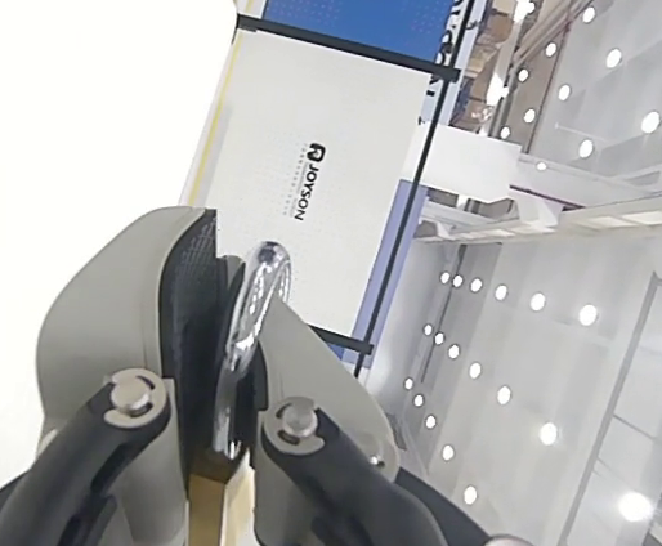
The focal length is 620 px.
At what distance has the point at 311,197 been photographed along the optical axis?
122.24 inches

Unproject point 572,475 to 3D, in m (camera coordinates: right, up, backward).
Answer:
(1.909, -1.617, -5.222)

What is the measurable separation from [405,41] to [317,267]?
1180mm

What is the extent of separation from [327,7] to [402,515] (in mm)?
3275

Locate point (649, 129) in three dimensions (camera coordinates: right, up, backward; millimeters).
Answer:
(2417, 1096, -5051)

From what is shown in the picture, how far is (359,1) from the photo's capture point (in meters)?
3.06

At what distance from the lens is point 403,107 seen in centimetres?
308.2

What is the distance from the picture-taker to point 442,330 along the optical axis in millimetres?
6643

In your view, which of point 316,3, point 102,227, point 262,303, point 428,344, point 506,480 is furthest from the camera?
point 428,344

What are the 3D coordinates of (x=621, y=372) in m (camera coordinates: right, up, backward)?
(2.186, -0.758, -5.025)

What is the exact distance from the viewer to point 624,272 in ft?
17.11

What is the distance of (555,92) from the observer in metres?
6.04

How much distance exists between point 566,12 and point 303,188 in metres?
4.22

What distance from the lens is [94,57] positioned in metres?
0.36

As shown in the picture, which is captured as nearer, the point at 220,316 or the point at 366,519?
the point at 366,519

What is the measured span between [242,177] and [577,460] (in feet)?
12.28

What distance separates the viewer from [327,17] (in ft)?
10.07

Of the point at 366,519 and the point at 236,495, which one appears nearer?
the point at 366,519

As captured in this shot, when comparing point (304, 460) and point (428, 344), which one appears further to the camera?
point (428, 344)

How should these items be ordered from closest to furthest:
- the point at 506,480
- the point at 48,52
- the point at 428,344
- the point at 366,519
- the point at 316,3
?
the point at 366,519, the point at 48,52, the point at 316,3, the point at 506,480, the point at 428,344

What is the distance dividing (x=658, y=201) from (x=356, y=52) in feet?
8.56

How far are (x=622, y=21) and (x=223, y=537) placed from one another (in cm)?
630.5

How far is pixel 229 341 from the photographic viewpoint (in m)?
0.11
